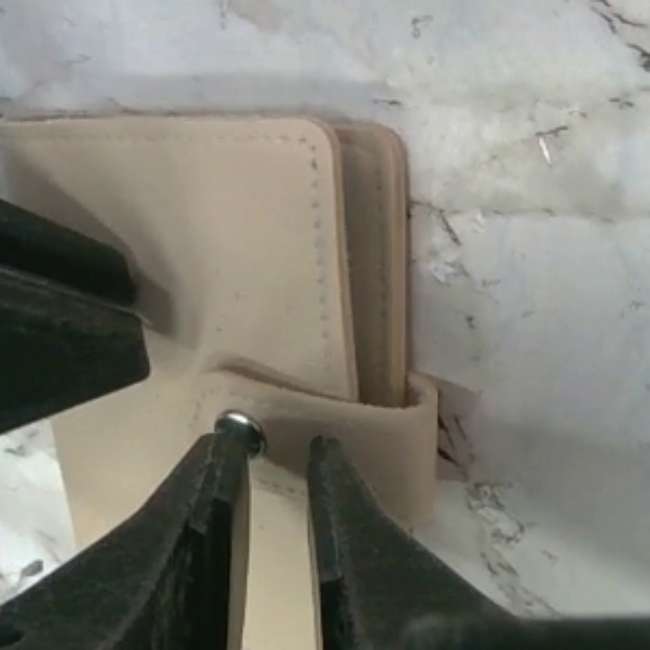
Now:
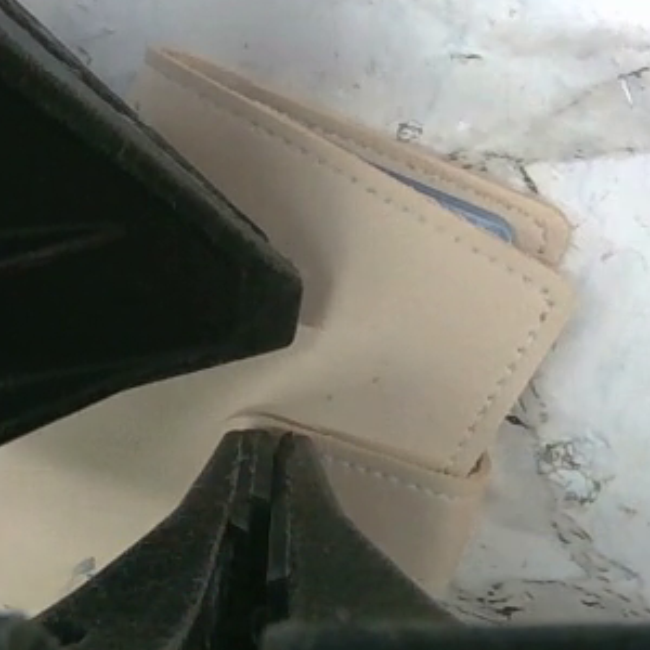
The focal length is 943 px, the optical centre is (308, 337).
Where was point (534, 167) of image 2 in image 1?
[455, 219]
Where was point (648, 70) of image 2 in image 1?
[567, 129]
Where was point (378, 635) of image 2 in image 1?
on the gripper
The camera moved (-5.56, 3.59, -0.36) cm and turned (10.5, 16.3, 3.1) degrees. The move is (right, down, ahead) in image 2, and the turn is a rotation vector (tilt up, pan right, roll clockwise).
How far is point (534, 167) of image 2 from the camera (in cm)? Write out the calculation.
Match in image 1: (455, 219)
Lens distortion: small
Corrected for the turn = (455, 219) rotated by (-10.5, -16.3, -3.1) degrees = (182, 393)
Shift in x = 182 - 534 = -352 px
Pixels from centre = 182 - 308 = -126 px
Depth = (focal length * move right - pixels from centre * move ahead) / shift = (943 * (-5.56) - (-126) * (-0.36)) / (-352) = (-5243.08 - 45.36) / (-352) = -5288.44 / (-352) = 15.0 cm
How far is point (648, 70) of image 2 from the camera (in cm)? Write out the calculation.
Match in image 1: (567, 129)
Lens distortion: small
Corrected for the turn = (567, 129) rotated by (-10.5, -16.3, -3.1) degrees = (283, 304)
Shift in x = 283 - 648 = -365 px
Pixels from centre = 283 - 308 = -25 px
Depth = (focal length * move right - pixels from centre * move ahead) / shift = (943 * (-5.56) - (-25) * (-0.36)) / (-365) = (-5243.08 - 9) / (-365) = -5252.08 / (-365) = 14.4 cm
